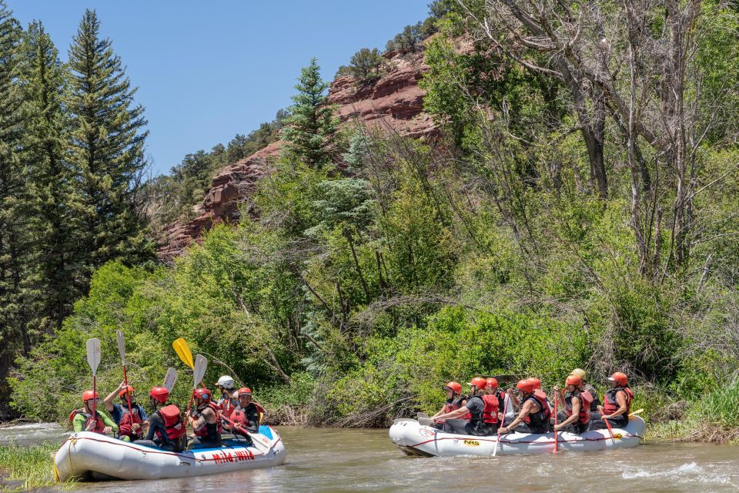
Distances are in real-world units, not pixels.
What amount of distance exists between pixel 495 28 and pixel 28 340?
1101 inches

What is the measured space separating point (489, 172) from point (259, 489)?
52.9ft

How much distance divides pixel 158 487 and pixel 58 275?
101ft

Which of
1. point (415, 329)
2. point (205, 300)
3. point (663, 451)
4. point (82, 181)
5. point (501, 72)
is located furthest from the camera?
point (82, 181)

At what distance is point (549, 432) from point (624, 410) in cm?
144

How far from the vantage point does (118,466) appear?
36.3ft

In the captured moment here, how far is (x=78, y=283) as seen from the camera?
3922 centimetres

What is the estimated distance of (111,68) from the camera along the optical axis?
43.0 metres

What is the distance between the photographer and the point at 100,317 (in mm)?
30906

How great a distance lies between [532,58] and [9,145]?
24044mm

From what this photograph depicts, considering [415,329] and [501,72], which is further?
[501,72]

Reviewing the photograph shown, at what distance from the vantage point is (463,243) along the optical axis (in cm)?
2108

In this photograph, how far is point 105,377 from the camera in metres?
23.6

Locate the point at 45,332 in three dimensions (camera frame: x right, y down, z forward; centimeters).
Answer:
(-1517, 401, 3503)

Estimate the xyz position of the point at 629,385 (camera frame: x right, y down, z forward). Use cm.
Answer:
(521, 279, 1503)

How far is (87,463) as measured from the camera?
35.8ft

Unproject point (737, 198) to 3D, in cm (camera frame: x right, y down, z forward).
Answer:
(889, -116, 1809)

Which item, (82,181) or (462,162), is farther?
(82,181)

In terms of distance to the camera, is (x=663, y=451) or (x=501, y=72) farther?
(x=501, y=72)

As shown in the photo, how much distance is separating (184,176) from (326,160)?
1530 inches

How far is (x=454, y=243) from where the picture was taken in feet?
69.8

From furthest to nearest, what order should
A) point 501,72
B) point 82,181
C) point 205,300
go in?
point 82,181 → point 501,72 → point 205,300

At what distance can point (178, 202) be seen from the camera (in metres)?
63.7
